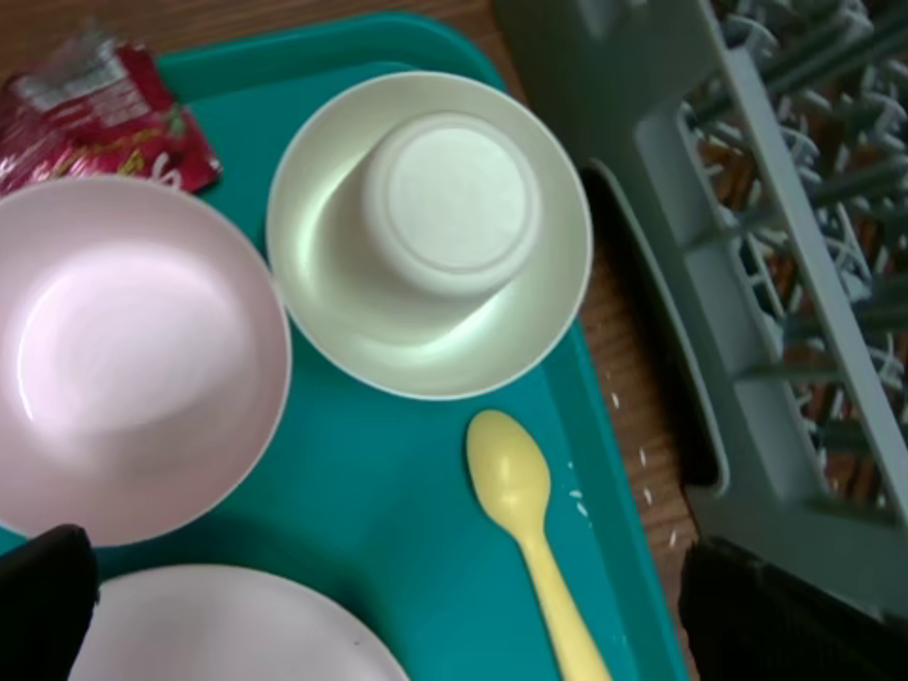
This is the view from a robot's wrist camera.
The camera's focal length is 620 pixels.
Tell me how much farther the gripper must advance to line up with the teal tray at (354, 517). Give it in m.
Approximately 0.126 m.
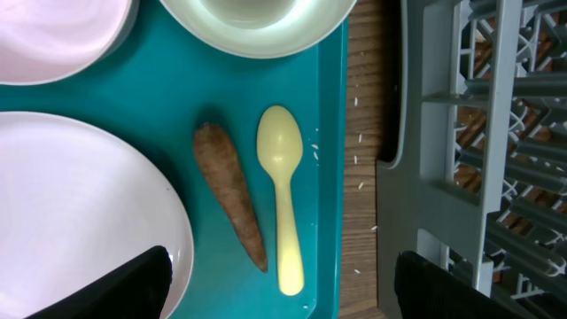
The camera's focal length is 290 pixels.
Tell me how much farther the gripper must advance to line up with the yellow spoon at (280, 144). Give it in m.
Approximately 0.121 m.
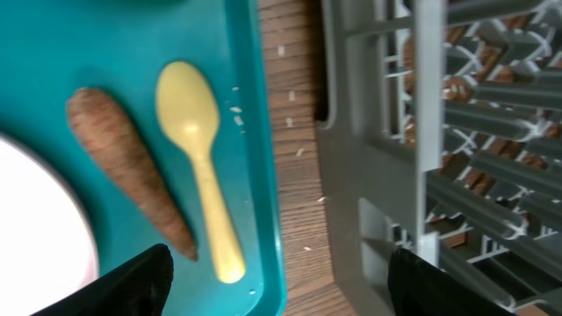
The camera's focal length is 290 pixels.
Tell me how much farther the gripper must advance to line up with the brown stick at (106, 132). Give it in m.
Approximately 0.068 m.
